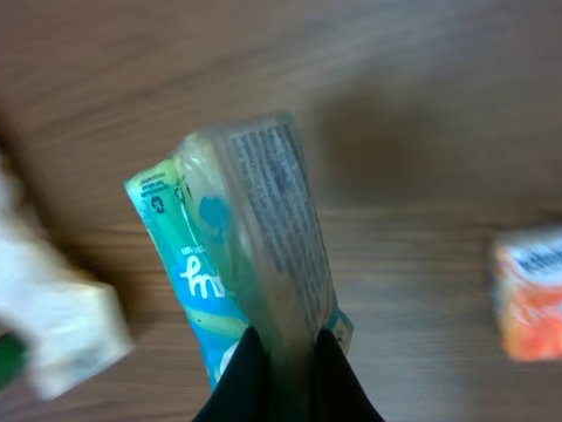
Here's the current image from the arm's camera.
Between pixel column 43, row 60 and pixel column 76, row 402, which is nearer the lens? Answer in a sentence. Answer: Comparing pixel column 76, row 402 and pixel column 43, row 60, the smaller distance from the camera belongs to pixel column 43, row 60.
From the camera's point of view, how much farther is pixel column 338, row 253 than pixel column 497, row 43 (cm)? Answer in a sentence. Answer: Pixel column 338, row 253 is farther from the camera than pixel column 497, row 43 by 6.1 cm.
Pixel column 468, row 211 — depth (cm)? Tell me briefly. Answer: The camera depth at pixel column 468, row 211 is 22.8 cm.
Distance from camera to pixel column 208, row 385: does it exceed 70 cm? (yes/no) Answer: No.
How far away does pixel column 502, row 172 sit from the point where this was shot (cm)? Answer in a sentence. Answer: The distance from the camera to pixel column 502, row 172 is 21.6 cm.
